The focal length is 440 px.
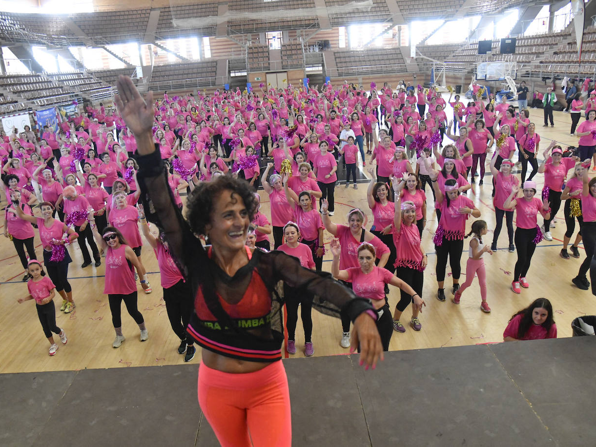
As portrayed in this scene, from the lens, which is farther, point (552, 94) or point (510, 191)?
point (552, 94)

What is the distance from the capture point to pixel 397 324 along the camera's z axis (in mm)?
5144

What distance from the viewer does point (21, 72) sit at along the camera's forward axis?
1130 inches

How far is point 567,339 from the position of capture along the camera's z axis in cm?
329

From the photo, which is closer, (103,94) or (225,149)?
(225,149)

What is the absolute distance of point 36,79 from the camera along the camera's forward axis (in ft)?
81.4

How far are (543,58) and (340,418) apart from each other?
85.2ft

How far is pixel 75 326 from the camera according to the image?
224 inches

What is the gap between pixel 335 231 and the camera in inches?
197

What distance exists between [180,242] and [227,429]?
76cm

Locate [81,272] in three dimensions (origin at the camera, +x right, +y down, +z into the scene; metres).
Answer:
(-3.51, 0.80, 7.28)

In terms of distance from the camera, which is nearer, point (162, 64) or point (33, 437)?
point (33, 437)

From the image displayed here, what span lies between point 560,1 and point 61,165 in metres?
28.5

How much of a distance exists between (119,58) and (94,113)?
16.4 m

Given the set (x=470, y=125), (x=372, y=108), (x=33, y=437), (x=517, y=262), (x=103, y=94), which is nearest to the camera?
(x=33, y=437)

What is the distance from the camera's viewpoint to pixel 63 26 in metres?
32.9

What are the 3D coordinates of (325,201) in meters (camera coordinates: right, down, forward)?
(0.31, -0.24, 5.01)

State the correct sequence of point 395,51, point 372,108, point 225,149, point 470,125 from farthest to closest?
point 395,51
point 372,108
point 225,149
point 470,125

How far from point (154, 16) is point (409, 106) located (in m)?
27.4

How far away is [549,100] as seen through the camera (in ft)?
53.3

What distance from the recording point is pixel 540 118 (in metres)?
18.9

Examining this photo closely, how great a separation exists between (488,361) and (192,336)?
2.29 m

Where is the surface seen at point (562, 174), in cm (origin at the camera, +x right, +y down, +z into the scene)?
(409, -76, 681)
